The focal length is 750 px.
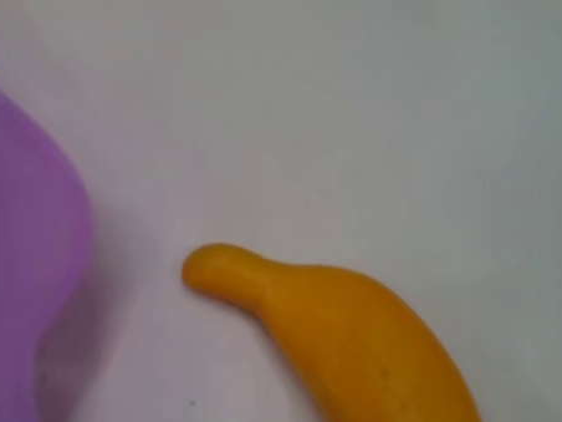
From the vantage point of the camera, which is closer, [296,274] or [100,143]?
[296,274]

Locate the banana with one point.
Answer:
[382, 384]

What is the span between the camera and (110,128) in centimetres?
24.5

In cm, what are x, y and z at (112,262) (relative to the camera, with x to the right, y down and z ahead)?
(-5.1, 1.5, 22.7)

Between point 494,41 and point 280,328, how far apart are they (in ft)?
0.46

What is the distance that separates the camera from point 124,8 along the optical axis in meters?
0.27

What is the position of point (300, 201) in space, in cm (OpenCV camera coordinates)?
(0.6, -0.3, 24.1)

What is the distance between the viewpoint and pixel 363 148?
251 mm

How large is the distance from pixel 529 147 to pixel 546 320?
0.06 metres

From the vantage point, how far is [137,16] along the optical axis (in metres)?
0.27

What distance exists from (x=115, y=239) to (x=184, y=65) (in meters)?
0.07

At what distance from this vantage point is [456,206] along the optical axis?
0.25 metres

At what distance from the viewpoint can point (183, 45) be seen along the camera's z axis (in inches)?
10.29

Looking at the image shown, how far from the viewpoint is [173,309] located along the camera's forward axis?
0.22 meters

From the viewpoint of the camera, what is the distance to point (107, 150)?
242 mm

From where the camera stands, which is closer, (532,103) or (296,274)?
(296,274)

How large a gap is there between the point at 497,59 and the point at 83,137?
0.478 ft

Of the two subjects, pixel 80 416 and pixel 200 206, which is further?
pixel 200 206
